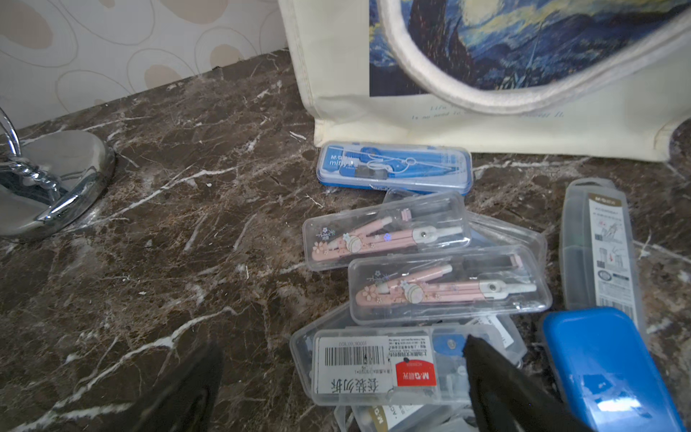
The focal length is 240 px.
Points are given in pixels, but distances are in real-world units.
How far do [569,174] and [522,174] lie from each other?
4.5cm

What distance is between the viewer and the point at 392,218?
0.20 m

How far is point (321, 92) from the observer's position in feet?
0.74

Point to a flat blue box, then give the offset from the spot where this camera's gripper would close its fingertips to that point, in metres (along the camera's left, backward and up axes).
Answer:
(605, 373), offset (-0.159, -0.051, -0.039)

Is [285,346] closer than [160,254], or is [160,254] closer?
[285,346]

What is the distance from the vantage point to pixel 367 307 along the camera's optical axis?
0.574 feet

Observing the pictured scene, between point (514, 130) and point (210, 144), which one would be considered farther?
point (210, 144)

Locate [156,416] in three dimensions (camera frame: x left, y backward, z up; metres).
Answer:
(0.048, -0.063, -0.049)

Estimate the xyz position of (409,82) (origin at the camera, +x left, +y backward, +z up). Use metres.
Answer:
(-0.057, -0.208, 0.107)

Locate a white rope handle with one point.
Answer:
(448, 89)

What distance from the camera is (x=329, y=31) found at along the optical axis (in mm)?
183

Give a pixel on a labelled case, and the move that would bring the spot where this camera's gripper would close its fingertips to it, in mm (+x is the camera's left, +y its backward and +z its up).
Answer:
(355, 366), offset (-8, -60, -40)

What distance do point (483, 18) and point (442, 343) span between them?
21.4cm

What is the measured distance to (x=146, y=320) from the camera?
0.22 m

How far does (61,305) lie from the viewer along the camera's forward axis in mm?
234

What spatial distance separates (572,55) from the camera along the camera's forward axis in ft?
0.64

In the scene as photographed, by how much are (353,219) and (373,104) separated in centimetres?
10.7

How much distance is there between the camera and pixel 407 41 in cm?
12.2

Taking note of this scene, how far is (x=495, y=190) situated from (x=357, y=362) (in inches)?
7.94

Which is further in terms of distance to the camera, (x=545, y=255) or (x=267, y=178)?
(x=267, y=178)
